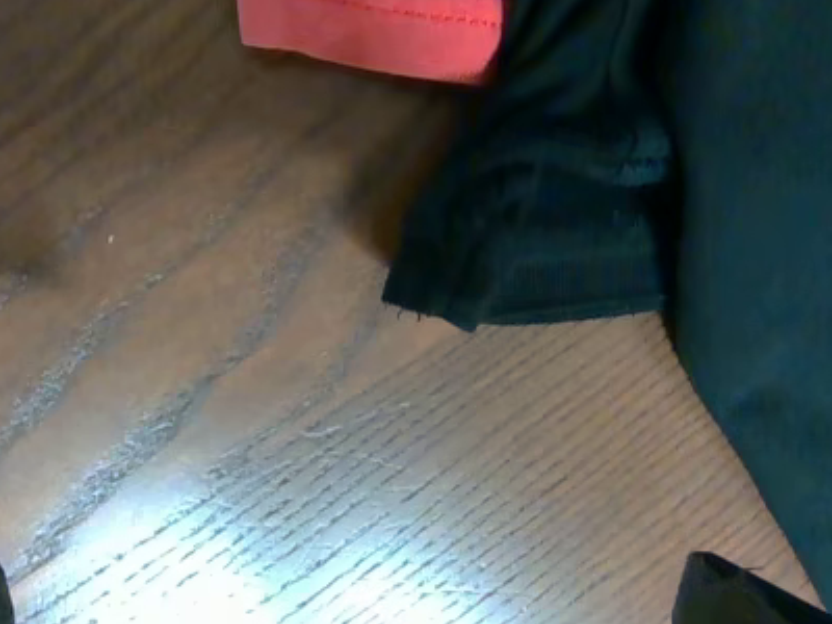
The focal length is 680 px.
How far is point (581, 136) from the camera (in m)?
0.14
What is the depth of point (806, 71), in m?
0.14
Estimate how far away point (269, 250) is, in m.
0.16
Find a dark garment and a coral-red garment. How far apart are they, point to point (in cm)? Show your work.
Dark garment: at (830, 90), depth ≈ 14.3 cm
Coral-red garment: at (423, 36), depth ≈ 14.0 cm
Gap across the image ≈ 8.9 cm
Depth gap = 14.3 - 14.0 = 0.3 cm
Straight-line distance = √(gap across the image² + depth gap²) = √(8.9² + 0.3²) = 8.9 cm
